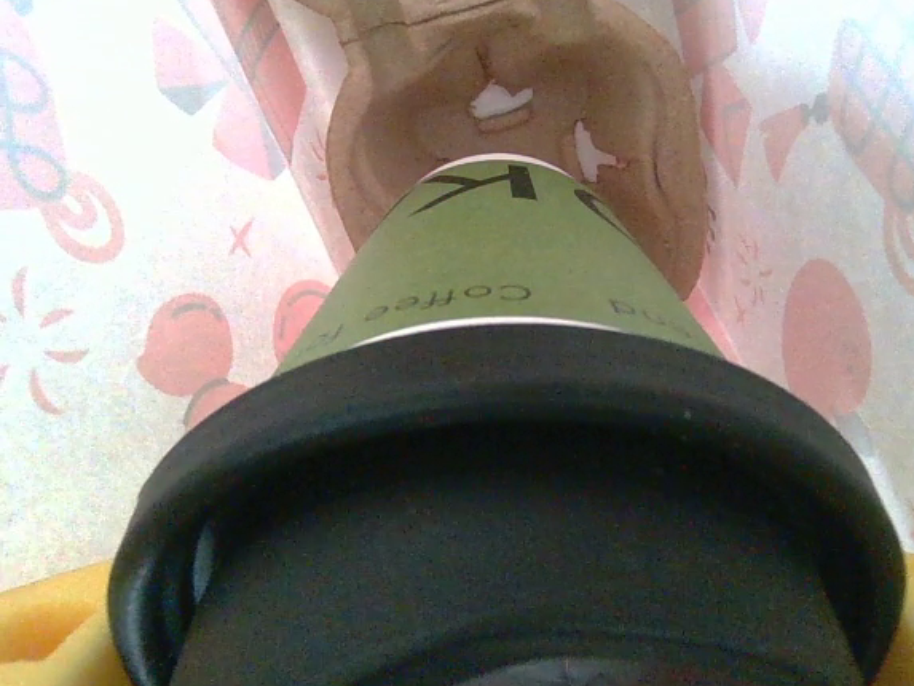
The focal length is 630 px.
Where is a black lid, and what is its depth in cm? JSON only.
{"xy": [420, 514], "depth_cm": 5.1}
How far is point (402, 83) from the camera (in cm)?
17.4
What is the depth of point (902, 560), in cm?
6.1
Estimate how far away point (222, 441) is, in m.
0.054
